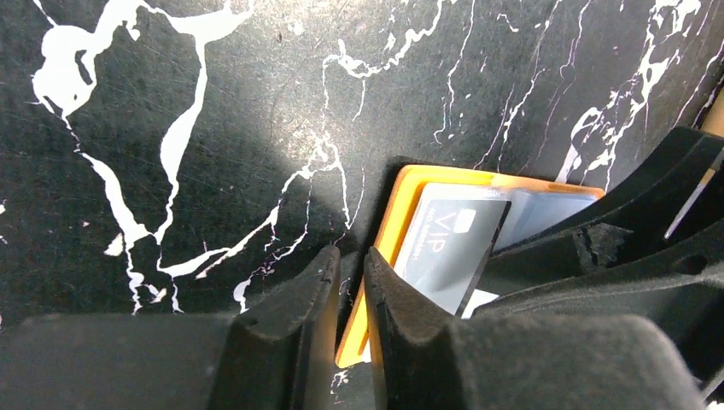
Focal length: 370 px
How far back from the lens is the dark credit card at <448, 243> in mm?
Approximately 163 mm.
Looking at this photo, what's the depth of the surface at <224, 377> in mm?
Approximately 35 mm.
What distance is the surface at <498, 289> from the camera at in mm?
Approximately 192 mm.
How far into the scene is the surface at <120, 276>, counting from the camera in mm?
Approximately 114 mm.
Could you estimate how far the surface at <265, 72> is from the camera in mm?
Approximately 106 mm.
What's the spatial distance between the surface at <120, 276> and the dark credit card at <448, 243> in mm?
Approximately 125 mm.
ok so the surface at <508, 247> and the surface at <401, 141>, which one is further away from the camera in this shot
The surface at <508, 247>.
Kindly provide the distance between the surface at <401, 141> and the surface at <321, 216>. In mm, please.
Approximately 42 mm.
